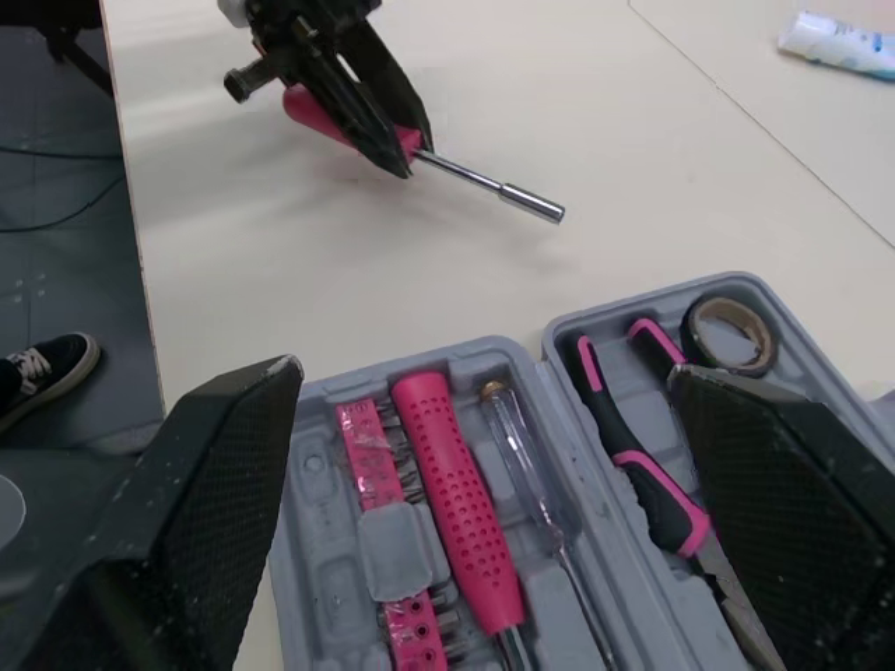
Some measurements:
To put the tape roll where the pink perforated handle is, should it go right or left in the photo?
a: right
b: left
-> b
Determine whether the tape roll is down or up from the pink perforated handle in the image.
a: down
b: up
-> b
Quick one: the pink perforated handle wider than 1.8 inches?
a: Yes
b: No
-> b
